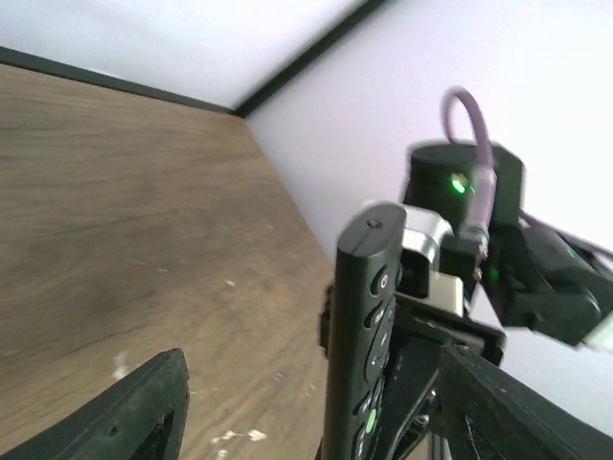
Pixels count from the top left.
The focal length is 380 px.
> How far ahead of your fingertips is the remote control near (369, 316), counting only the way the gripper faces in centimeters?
1.2 centimetres
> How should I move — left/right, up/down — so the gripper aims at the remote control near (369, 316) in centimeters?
Right by 1.5 centimetres and up by 0.8 centimetres
